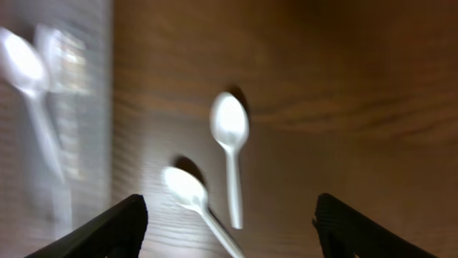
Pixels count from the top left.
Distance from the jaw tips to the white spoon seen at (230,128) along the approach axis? 16.7 centimeters
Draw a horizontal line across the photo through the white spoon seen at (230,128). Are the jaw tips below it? yes
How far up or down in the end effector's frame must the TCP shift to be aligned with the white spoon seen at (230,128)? 3.8 centimeters down
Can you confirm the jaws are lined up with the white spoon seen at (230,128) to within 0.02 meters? no
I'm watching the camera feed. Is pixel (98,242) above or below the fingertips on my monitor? below
